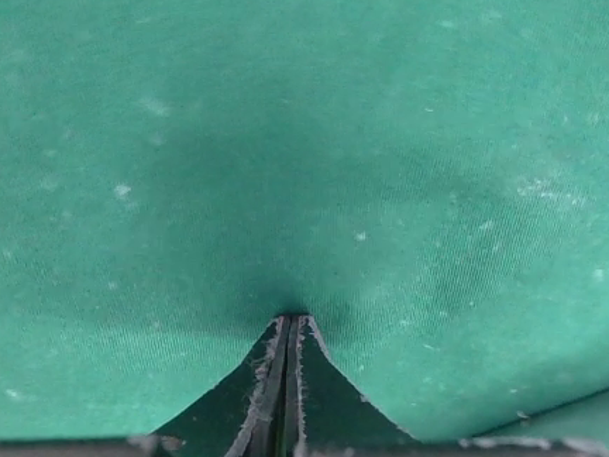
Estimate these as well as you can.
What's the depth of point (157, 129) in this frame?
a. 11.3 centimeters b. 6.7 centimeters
a. 11.3 centimeters
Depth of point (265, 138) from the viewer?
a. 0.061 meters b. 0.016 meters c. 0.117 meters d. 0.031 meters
c. 0.117 meters
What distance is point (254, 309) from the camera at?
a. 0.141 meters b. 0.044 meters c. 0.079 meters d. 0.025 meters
a. 0.141 meters
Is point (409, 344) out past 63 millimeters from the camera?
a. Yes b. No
a. Yes
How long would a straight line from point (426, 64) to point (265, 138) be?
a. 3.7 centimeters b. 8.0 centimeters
a. 3.7 centimeters
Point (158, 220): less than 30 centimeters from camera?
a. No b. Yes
b. Yes
